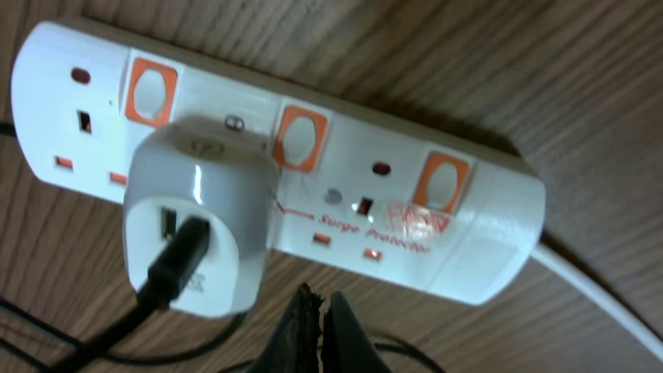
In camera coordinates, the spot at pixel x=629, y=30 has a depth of 11.2 centimetres.
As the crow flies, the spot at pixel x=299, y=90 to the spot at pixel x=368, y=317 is 14.3 centimetres.
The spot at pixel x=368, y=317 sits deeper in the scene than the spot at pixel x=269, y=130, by 8.4 centimetres.
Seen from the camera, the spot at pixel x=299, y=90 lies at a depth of 12.7 centimetres.
